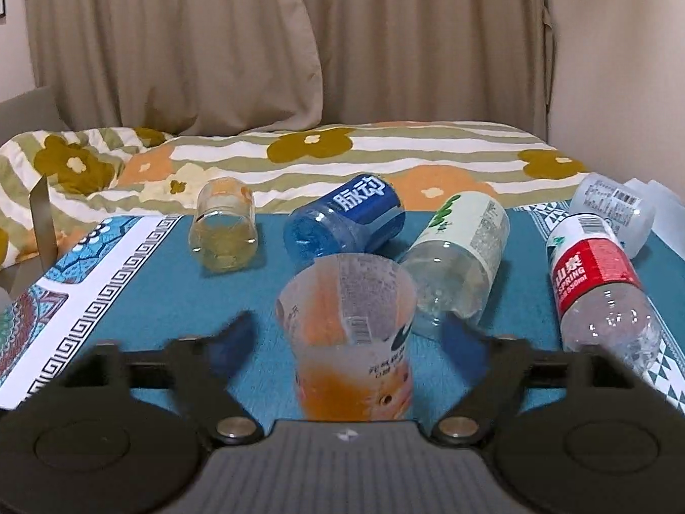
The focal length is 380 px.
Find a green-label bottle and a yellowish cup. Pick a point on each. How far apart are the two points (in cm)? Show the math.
Green-label bottle: pixel (457, 261), depth ≈ 22.2 cm
Yellowish cup: pixel (224, 231), depth ≈ 30.4 cm
Difference across the image ≈ 17.0 cm
Depth difference = 30.4 − 22.2 = 8.2 cm
Straight-line distance = √(difference across the image² + depth difference²) = √(17.0² + 8.2²) = 18.9 cm
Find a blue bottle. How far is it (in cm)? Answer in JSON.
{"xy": [346, 221], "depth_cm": 27.0}
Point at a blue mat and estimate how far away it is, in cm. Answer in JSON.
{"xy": [148, 312], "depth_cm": 27.7}
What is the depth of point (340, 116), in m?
1.425
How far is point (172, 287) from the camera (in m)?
0.305
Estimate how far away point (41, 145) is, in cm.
94.1
